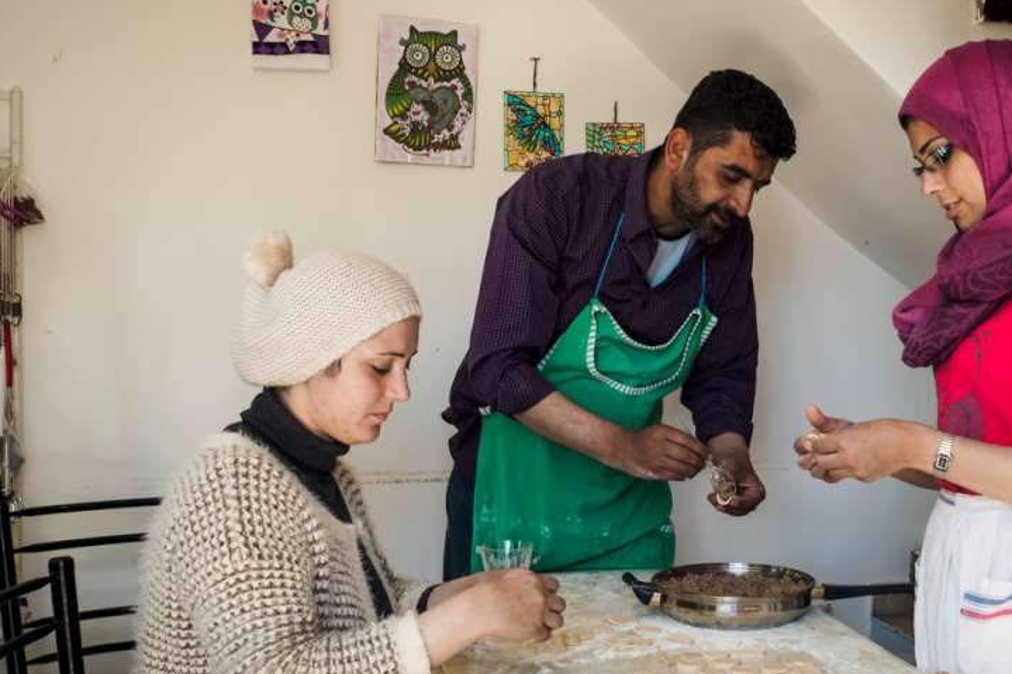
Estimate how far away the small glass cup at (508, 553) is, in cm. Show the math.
Edge pixels: (476, 552), (534, 549)
True size ≈ 11.0 cm
Apparent size = √((534 - 476)² + (552 - 549)²) = 58 px
Focal length ≈ 1140 px
Depth = focal length · true size / apparent size = 1140 · 11.0 / 58 = 216.2 cm
